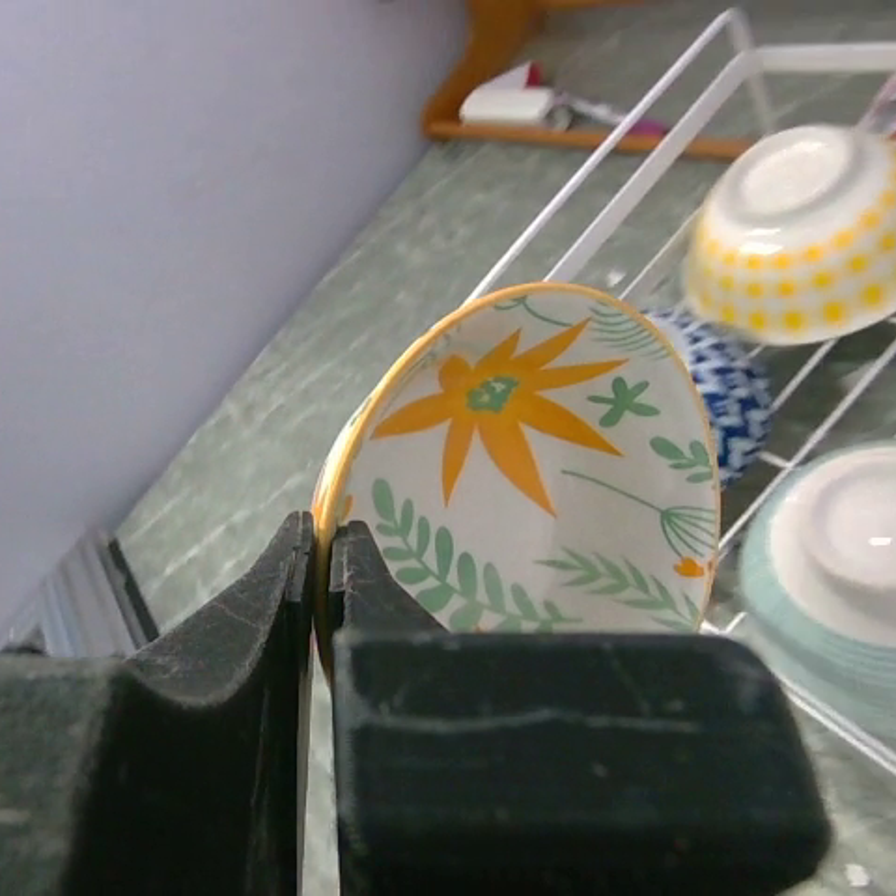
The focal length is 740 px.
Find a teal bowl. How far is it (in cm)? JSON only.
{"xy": [859, 579], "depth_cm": 23.4}
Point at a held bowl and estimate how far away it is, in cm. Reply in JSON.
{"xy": [553, 467], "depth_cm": 19.1}
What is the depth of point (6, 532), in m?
0.738
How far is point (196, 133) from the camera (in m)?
0.673
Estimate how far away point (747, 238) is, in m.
0.343
